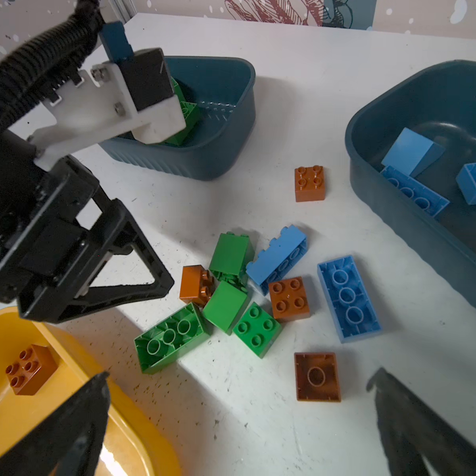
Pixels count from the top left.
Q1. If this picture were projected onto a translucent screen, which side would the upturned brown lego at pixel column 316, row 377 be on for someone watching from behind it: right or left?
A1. Left.

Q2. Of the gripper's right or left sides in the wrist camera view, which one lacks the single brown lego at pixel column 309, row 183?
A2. Left.

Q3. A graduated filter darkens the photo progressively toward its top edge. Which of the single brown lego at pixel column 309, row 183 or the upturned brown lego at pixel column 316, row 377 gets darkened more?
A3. The single brown lego.

